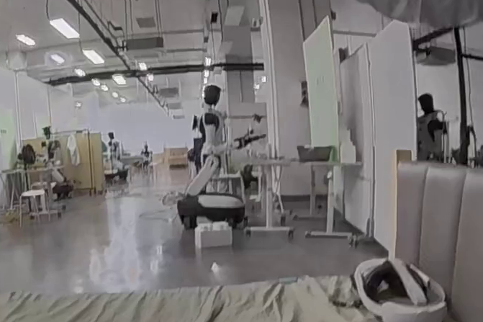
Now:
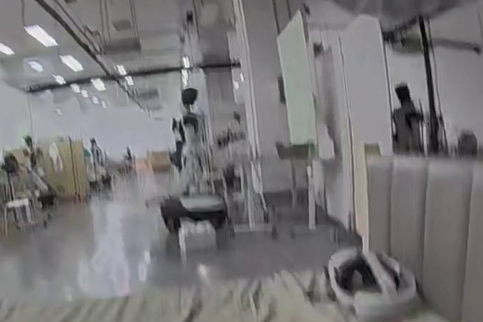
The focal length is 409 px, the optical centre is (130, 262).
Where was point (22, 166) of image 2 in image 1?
[39, 157]
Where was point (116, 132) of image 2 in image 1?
[135, 127]
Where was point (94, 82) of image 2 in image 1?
[115, 77]
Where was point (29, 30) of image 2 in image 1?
[53, 22]
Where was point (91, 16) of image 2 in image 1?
[115, 12]
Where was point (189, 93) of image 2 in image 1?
[212, 91]
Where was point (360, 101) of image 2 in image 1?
[385, 108]
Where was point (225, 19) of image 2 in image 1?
[250, 20]
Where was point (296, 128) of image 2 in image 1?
[318, 132]
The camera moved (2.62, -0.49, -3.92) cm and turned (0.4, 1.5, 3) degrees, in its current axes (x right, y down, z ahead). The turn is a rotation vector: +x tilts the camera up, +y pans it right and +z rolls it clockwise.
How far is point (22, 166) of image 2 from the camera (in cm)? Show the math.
Match in image 1: (39, 157)
Lens distortion: small
Without the rotation = (39, 157) rotated by (-0.4, -1.5, -3) degrees = (23, 165)
Parallax in x = 23 - 22 = 1 px, too small to triangulate
Estimated depth ~ 666.2 cm
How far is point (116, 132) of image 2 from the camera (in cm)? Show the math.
Match in image 1: (135, 127)
Lens distortion: small
Without the rotation = (135, 127) rotated by (-0.4, -1.5, -3) degrees = (117, 130)
Parallax in y = 130 - 132 = -2 px, too small to triangulate
Estimated depth ~ 726.0 cm
